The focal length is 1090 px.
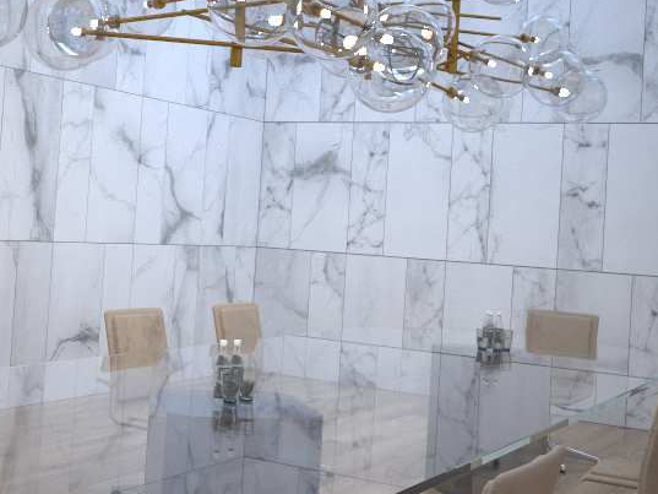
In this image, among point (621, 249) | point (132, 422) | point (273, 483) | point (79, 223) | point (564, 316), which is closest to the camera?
point (273, 483)

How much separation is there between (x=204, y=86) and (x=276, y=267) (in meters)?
2.00

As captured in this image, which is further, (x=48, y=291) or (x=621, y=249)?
(x=621, y=249)

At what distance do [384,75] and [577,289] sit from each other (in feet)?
20.7

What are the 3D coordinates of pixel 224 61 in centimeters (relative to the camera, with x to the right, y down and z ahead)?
(-98, -174, 1012)

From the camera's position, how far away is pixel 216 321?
20.9ft

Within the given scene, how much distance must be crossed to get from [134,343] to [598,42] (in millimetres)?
5427

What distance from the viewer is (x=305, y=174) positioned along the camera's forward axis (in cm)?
1059

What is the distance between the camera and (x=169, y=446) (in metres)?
3.11

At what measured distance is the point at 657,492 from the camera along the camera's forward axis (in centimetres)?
407

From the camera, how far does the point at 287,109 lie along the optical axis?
10.7 m

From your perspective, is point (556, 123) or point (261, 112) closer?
point (556, 123)

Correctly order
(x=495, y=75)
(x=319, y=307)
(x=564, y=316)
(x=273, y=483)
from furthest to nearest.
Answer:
(x=319, y=307) > (x=564, y=316) > (x=495, y=75) > (x=273, y=483)

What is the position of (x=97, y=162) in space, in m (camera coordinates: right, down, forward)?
(-1.85, -0.68, 8.57)

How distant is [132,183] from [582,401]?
5.27 metres

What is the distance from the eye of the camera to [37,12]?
354 cm

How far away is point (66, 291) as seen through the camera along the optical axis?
836 cm

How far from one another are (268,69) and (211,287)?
7.56 ft

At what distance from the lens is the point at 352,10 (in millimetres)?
3260

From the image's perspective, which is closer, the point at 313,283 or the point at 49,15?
the point at 49,15

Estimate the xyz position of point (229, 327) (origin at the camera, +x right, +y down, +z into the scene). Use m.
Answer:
(-0.59, 0.48, 6.44)

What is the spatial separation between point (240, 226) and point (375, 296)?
1.48 m

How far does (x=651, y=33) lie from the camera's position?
9.12 meters
